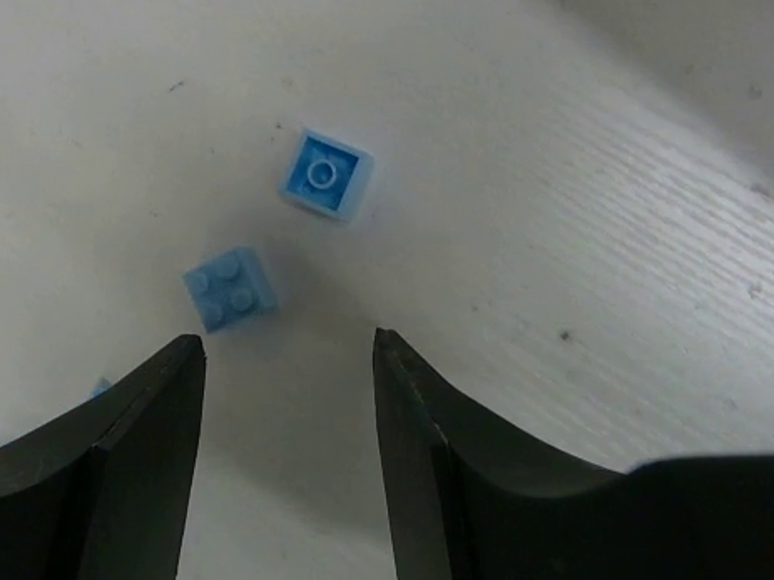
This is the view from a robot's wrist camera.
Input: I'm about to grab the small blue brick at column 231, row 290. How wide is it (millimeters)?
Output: about 18mm
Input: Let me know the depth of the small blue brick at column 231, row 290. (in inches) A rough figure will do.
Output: about 6in
